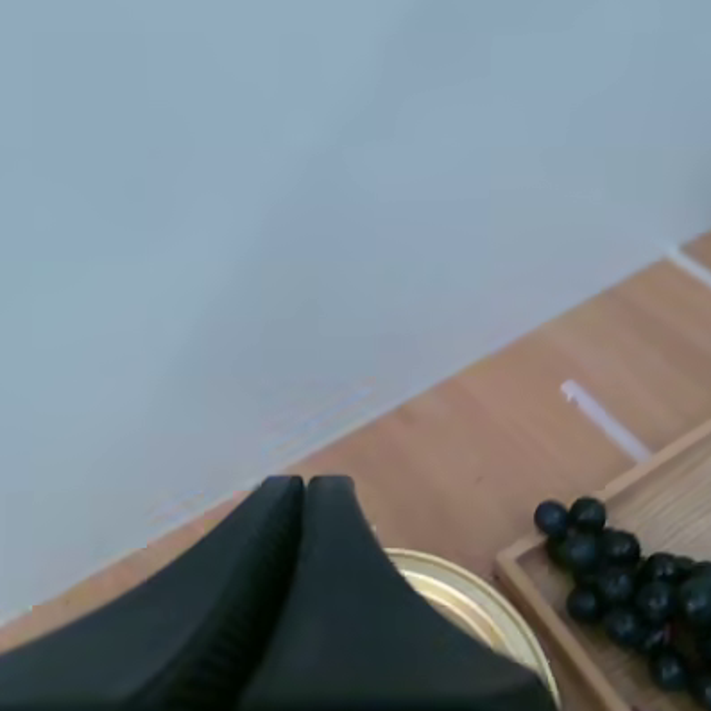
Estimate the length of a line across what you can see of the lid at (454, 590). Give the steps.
Actual span ≈ 8.9 cm
Opposite edges: (402, 550), (549, 664)
Span in pixels = √((549 - 402)² + (664 - 550)²) = 186 px
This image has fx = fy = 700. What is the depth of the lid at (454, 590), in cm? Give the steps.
Depth = focal length · actual span / span in pixels = 700 · 8.9 / 186 = 33.5 cm
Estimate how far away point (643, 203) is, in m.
0.536
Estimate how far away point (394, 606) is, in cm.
7.7
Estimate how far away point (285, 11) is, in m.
0.310
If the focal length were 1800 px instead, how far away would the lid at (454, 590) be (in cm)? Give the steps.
Depth = focal length · actual span / span in pixels = 1800 · 8.9 / 186 = 86.1 cm
